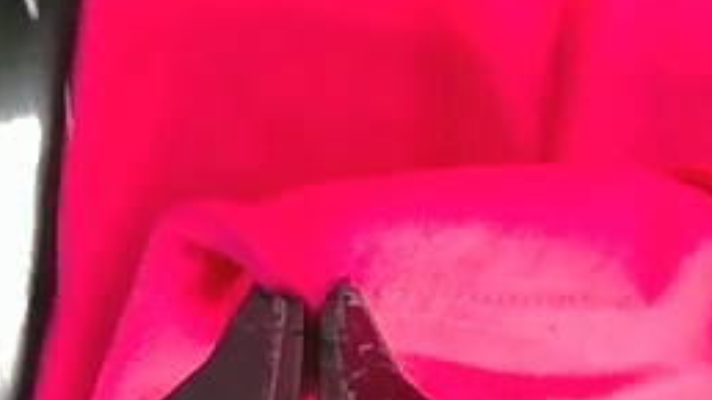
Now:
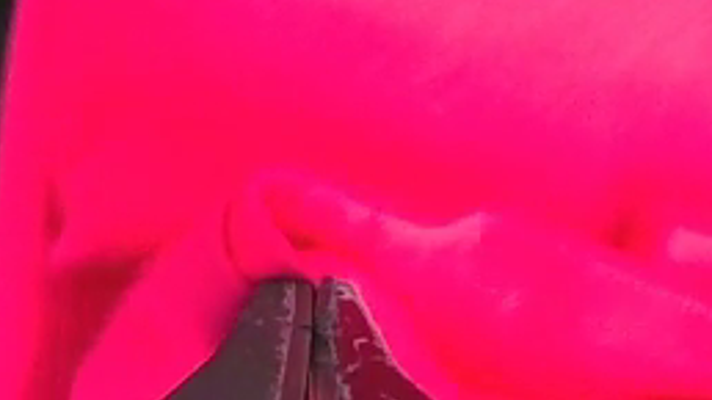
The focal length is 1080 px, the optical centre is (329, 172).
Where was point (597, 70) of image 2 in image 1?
out of view
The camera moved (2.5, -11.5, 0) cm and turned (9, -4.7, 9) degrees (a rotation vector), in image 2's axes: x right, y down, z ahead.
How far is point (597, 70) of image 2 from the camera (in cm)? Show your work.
Match in image 1: out of view, so can't triangulate
Depth ≈ 19.9 cm
